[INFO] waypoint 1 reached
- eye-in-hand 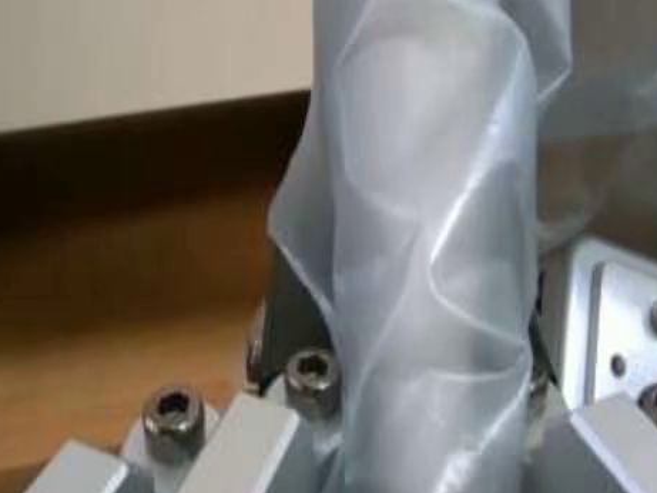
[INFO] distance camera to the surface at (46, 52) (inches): 12.6
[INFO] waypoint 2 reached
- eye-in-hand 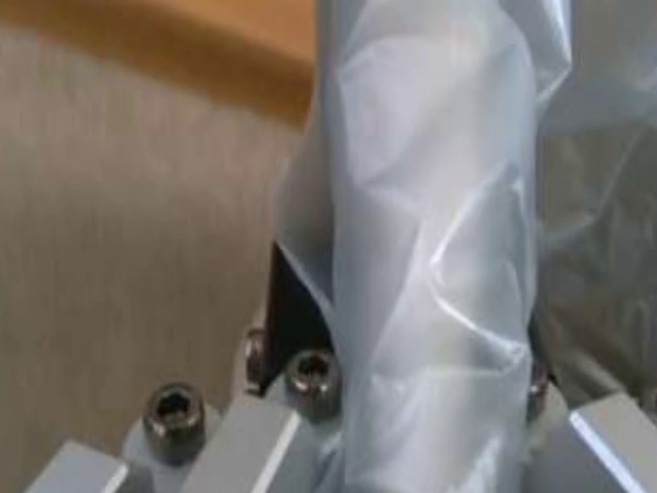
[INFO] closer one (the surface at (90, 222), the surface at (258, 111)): surface at (90, 222)
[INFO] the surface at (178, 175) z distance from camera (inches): 16.8
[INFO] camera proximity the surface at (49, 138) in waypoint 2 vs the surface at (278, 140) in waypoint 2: surface at (49, 138) in waypoint 2
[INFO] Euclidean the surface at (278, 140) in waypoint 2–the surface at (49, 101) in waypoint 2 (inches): 5.7
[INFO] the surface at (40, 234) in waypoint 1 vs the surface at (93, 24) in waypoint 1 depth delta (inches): 11.2
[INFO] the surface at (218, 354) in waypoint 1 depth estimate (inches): 21.4
